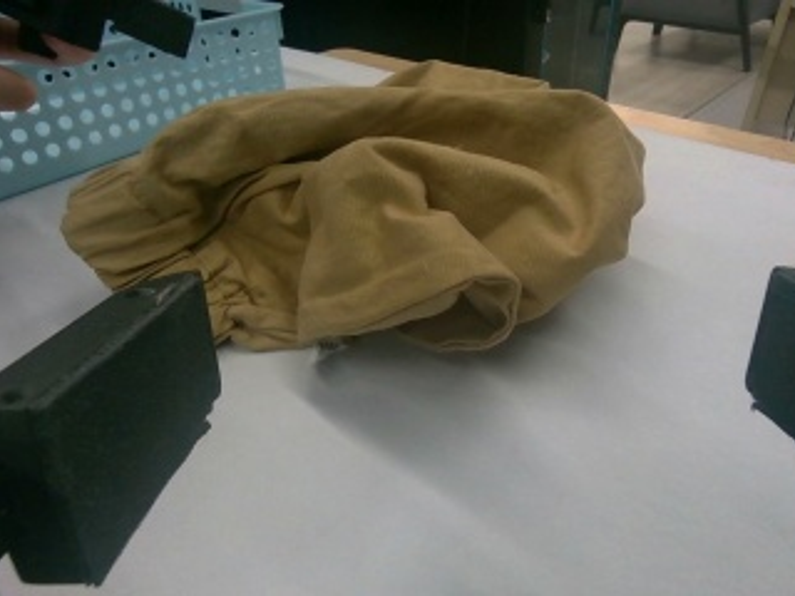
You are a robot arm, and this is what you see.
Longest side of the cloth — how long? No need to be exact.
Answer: Around 9 inches
